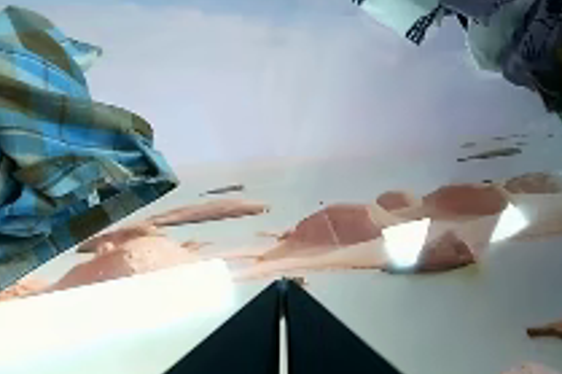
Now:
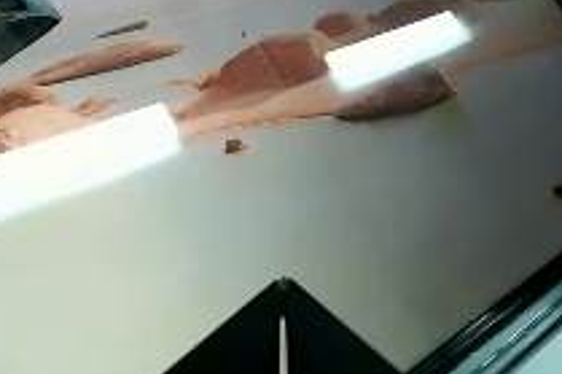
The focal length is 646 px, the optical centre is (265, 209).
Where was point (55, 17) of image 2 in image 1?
[173, 181]
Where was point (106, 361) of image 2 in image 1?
out of view
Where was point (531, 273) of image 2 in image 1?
out of view
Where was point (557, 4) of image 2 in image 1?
out of view
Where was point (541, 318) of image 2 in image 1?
out of view
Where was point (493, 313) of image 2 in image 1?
out of view
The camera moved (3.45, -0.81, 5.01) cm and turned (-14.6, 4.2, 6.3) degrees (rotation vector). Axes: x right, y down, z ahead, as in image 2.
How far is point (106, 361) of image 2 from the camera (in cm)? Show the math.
In image 1: out of view, so can't triangulate
Depth by eye ≈ 56.4 cm
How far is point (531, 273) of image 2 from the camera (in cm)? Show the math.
In image 1: out of view, so can't triangulate
Depth by eye ≈ 81.0 cm
